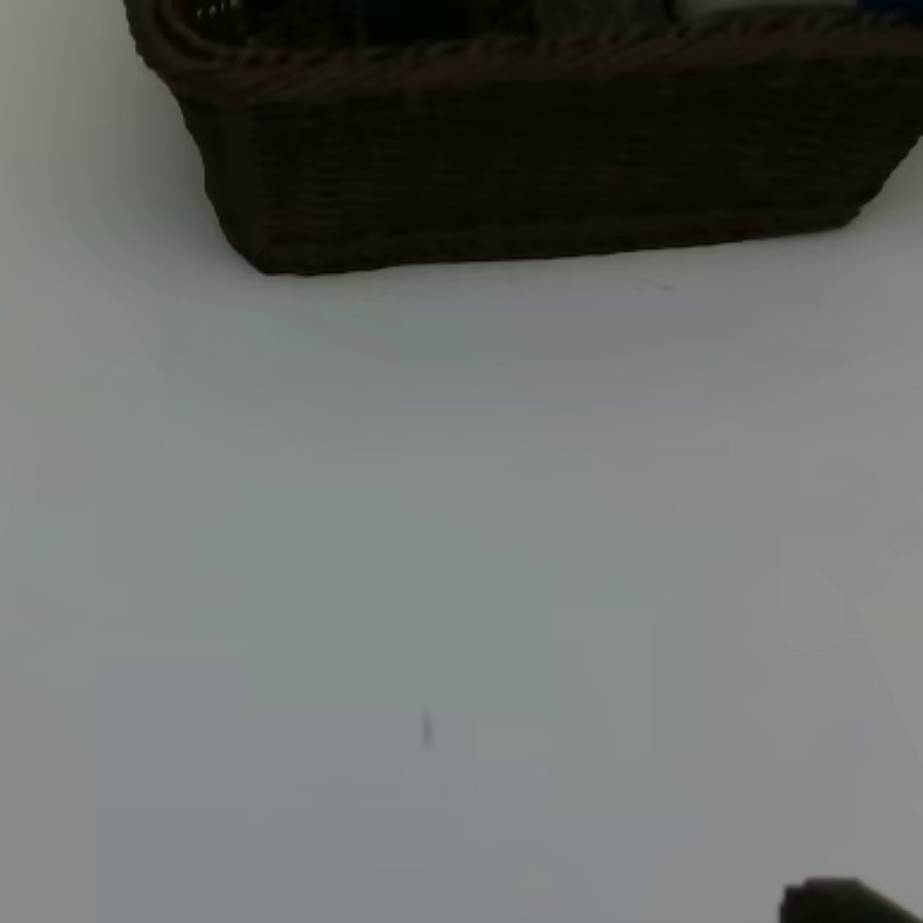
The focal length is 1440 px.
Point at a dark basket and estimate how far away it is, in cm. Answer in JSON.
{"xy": [557, 170], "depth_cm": 48.3}
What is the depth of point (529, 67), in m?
0.43
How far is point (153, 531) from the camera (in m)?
0.46
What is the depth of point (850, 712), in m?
0.43
